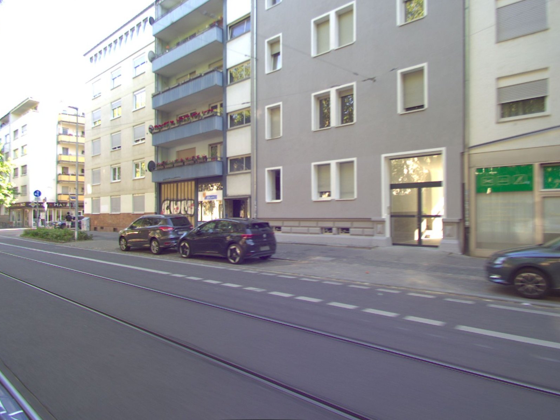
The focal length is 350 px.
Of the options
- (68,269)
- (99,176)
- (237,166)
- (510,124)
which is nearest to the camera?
(68,269)

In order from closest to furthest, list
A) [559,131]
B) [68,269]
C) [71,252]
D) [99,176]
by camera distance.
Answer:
[68,269], [559,131], [71,252], [99,176]

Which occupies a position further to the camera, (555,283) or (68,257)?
(68,257)

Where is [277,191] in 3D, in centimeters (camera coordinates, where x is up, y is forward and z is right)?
(102, 2018, -20)

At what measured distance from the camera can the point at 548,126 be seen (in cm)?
1166

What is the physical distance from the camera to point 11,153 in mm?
51380

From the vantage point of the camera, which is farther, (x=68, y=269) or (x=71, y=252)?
(x=71, y=252)

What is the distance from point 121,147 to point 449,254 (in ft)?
87.9

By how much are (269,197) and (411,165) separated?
24.2 feet

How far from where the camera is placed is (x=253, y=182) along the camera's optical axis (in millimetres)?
19512

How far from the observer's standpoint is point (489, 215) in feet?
42.0

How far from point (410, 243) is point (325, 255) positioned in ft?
18.0

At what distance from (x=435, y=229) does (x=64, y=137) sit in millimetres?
49421

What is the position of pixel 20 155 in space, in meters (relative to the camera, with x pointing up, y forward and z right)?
(7.60, 48.42, -37.24)

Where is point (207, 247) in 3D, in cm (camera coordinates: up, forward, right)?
(-131, 1256, -265)

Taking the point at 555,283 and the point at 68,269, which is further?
the point at 68,269

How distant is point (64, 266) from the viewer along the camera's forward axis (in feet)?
35.4

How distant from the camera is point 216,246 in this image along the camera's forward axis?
1231 centimetres

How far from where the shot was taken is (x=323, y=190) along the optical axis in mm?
17053

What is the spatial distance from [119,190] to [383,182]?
23557 millimetres

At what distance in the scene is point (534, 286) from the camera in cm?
700

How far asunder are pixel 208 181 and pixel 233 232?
1111cm

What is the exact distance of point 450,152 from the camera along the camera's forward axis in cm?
1328
